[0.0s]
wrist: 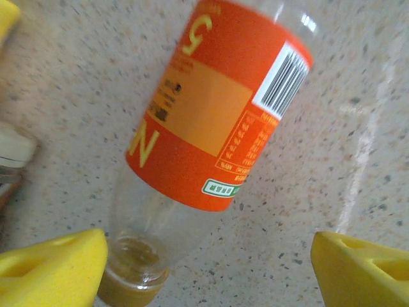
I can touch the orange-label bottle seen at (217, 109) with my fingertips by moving 0 inches to the right, 2 inches up and 1 inch forward.
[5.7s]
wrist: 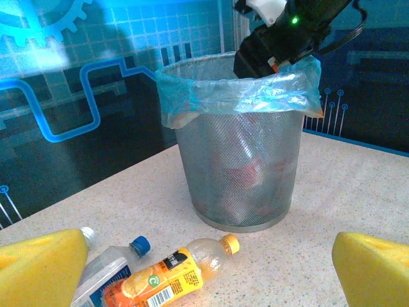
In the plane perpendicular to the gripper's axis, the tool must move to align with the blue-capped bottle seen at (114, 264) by 6 inches to the left and 10 inches down.
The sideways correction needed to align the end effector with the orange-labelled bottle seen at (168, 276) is 2 inches to the left.
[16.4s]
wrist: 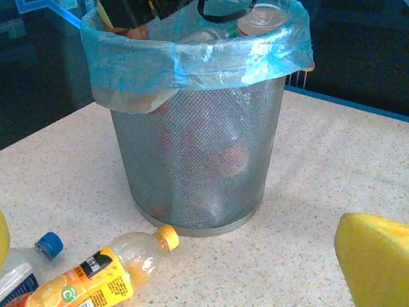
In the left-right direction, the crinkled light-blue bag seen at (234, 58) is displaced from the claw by 2 inches to the right.
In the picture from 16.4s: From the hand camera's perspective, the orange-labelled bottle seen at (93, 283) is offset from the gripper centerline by 10 inches down.
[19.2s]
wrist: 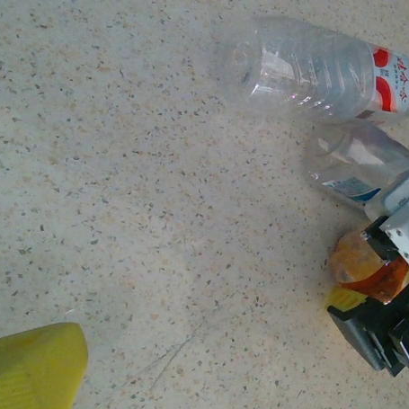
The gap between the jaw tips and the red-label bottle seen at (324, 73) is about 8 inches.
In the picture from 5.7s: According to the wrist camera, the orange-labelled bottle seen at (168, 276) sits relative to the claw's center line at 9 inches down.
